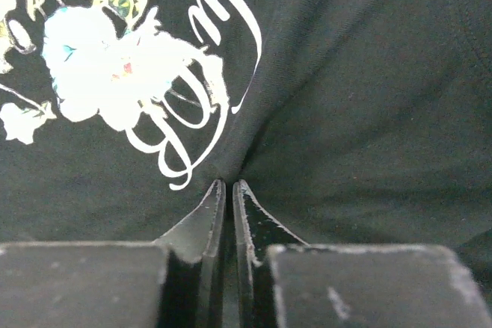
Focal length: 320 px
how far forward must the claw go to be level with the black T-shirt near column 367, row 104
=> About 21 mm along the axis.
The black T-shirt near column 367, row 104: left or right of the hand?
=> Right for the black T-shirt near column 367, row 104.
